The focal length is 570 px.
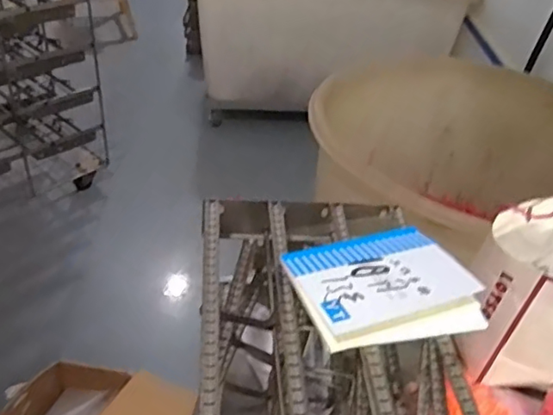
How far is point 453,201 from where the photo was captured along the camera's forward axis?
188.3cm

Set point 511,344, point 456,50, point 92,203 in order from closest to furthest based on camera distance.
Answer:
point 511,344 < point 92,203 < point 456,50

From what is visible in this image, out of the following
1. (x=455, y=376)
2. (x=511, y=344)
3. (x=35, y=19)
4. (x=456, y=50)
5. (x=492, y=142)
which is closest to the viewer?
(x=455, y=376)

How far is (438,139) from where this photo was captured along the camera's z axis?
71.96 inches

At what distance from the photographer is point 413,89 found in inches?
68.64

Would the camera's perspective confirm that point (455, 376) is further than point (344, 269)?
No

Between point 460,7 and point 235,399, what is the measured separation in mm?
2362

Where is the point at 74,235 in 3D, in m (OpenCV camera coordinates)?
(-0.757, 0.105, 2.142)

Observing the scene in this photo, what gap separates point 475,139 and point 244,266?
132.6 cm

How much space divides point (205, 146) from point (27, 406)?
166.2 centimetres

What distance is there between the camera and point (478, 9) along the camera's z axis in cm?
259.1

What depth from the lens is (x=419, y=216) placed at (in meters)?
1.270

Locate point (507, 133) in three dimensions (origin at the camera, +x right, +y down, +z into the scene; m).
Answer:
(0.708, -0.228, 1.750)

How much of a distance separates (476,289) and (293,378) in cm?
20.5

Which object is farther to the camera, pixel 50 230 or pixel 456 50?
pixel 456 50

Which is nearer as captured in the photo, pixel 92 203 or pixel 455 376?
pixel 455 376

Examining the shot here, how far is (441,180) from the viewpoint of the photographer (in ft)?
6.178

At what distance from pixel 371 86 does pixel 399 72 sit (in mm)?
94

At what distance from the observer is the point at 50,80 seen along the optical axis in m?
2.174

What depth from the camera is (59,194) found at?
90.43 inches

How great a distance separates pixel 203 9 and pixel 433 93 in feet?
4.078

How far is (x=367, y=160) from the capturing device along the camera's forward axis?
1761 mm

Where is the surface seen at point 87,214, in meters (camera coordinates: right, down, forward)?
(-0.757, 0.029, 2.289)
